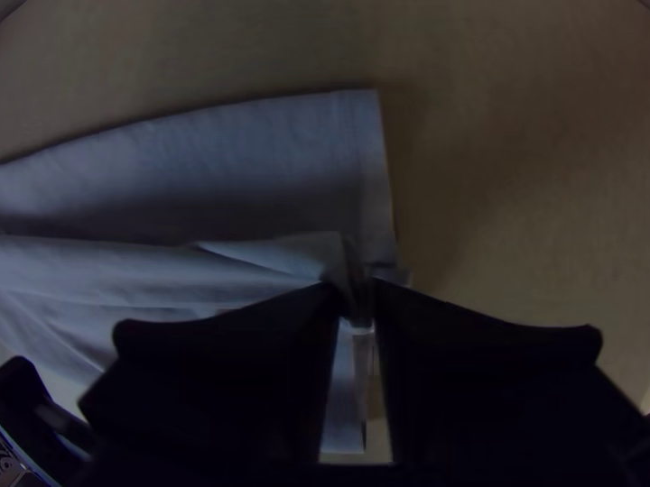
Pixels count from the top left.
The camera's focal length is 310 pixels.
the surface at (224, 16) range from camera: 0.13 m
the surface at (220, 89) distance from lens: 0.13 m
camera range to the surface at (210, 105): 0.14 m
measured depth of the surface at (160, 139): 0.14 m
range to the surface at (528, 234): 0.14 m
